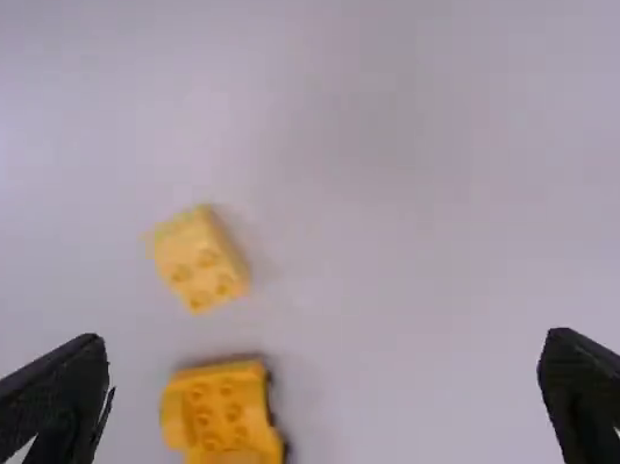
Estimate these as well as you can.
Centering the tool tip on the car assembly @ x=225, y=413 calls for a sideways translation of 54mm left.
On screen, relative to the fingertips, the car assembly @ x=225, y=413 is lower.
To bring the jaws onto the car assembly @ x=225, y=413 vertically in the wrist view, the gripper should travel 139mm down.
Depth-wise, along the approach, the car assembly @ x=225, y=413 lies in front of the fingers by 95mm.
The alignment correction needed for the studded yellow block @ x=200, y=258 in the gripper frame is 62mm left and 56mm down.
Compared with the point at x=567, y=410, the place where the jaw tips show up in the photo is higher.
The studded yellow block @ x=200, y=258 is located 145mm from the end effector's fingertips.
